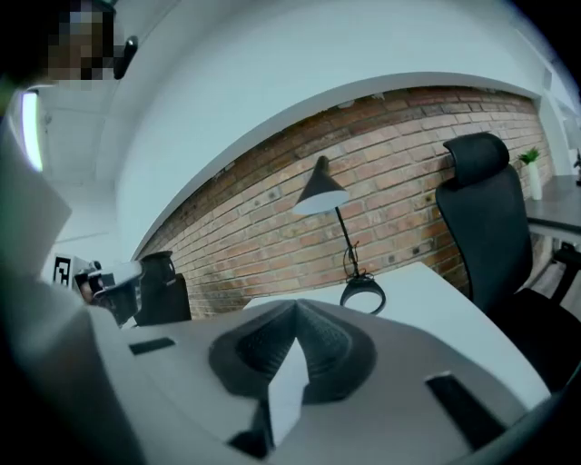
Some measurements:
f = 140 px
Q: Point (x=195, y=236) vs point (x=406, y=275): how much deeper into the scene is the first?
A: 405mm
Q: Depth of point (x=285, y=160) from the viewer?
A: 547mm
Q: Distance, point (x=380, y=117) to point (x=406, y=275)?
A: 624mm
Q: I need the actual distance from point (x=267, y=273) to point (x=301, y=240), not the on-screen one.
A: 254mm
